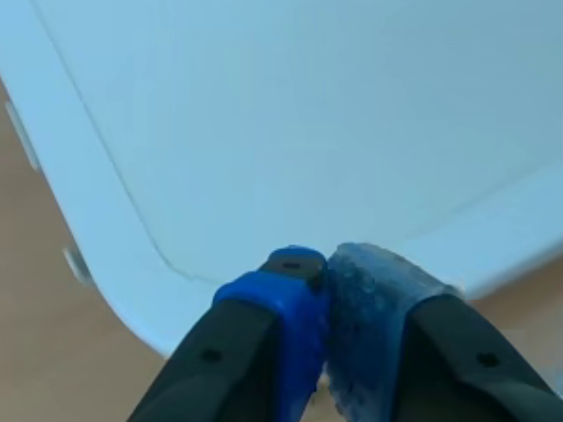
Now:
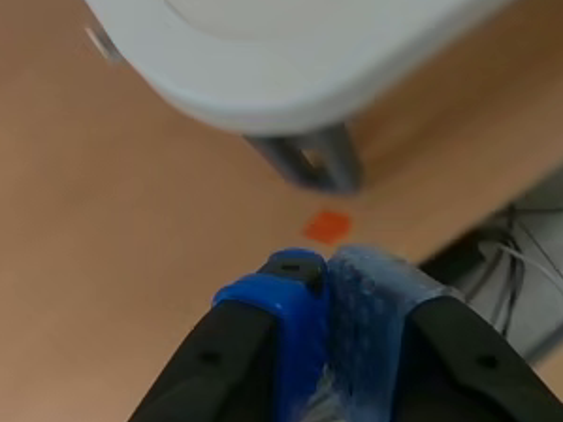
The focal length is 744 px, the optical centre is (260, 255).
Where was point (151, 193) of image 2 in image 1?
[95, 364]
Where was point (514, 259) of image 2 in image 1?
out of view
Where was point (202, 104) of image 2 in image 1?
hidden
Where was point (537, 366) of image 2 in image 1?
out of view
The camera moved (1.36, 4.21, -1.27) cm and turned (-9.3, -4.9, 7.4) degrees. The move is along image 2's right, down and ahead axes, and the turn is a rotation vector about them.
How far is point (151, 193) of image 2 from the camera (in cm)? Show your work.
Match in image 1: (95, 364)
Lens distortion: small
With the camera's turn undone = (95, 364) rotated by (9.3, 4.9, -7.4) degrees = (169, 258)
Disparity in y = 258 - 193 = 65 px
Pixels from centre = 258 - 255 = 3 px
Depth = (focal length * move down - pixels from centre * move ahead) / disparity = (744 * 4.21 - 3 * (-1.27)) / 65 = (3132.24 - (-3.81)) / 65 = 3136.05 / 65 = 48.2 cm
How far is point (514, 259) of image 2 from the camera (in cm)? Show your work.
Match in image 1: out of view, so can't triangulate
Depth: about 100.4 cm
